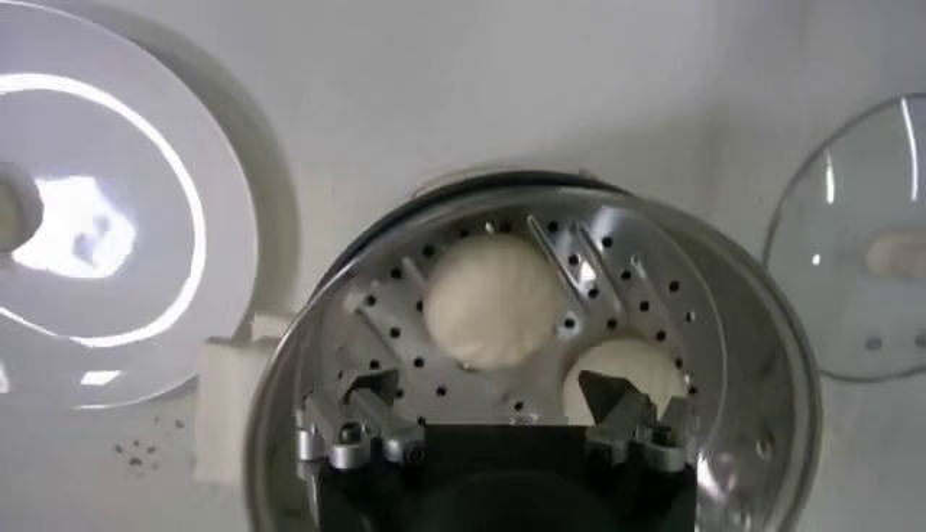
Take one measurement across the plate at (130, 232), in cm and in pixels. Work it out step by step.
Actual size ~ 30.8 cm
Edge pixels: (128, 41), (128, 402)
Apparent size = 402 - 41 = 361 px
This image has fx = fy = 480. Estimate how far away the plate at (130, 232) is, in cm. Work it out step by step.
Distance from the camera = focal length * actual size / apparent size = 480 * 30.8 / 361 = 41.0 cm
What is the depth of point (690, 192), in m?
0.436
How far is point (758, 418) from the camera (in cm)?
28.9
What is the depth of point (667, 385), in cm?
28.3
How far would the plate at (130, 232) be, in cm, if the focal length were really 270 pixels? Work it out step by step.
Distance from the camera = focal length * actual size / apparent size = 270 * 30.8 / 361 = 23.0 cm
